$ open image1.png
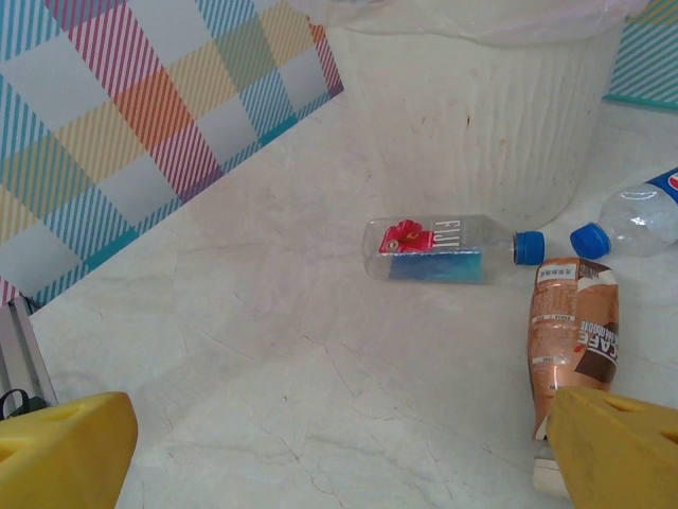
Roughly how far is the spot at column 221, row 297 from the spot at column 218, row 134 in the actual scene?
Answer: It comes to 33.4 centimeters.
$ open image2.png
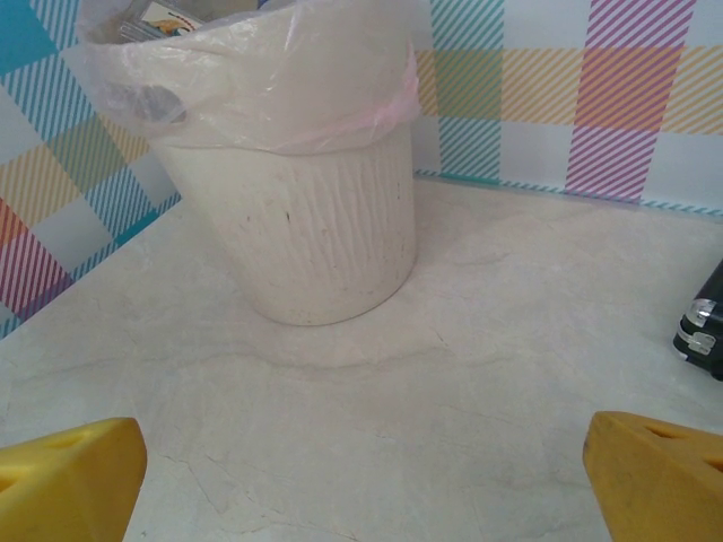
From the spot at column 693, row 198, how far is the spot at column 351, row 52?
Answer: ~45.7 centimeters
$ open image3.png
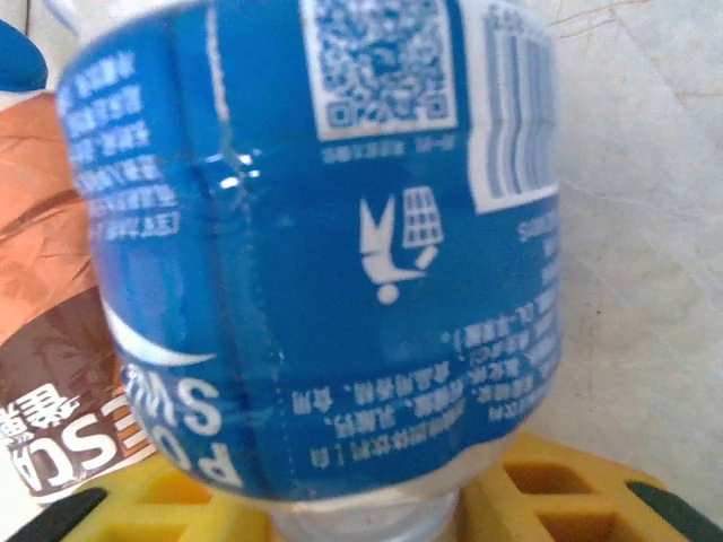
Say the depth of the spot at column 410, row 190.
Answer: About 4.5 centimeters from the camera.
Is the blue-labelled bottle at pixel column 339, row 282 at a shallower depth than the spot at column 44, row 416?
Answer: Yes.
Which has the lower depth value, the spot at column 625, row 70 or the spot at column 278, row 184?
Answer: I'd say the spot at column 278, row 184.
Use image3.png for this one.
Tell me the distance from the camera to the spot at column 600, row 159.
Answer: Roughly 7.6 centimeters.
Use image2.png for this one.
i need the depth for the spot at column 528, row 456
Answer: Roughly 33.7 centimeters.
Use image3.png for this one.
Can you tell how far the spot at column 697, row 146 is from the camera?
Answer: I'd say 6.9 centimeters.
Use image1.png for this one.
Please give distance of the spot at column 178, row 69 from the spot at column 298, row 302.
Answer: Just about 40.9 centimeters.
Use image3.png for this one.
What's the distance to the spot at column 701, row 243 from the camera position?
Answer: Approximately 7.1 centimeters.
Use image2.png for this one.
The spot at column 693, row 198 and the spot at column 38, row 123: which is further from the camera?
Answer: The spot at column 38, row 123, by depth.
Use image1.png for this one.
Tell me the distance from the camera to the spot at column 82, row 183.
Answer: Looks like 58.5 centimeters.
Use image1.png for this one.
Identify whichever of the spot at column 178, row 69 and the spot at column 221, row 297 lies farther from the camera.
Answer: Probably the spot at column 178, row 69.
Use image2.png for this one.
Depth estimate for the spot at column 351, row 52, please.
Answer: Around 28.6 centimeters.
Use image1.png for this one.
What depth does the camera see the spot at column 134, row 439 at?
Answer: It's roughly 9.4 centimeters from the lens.
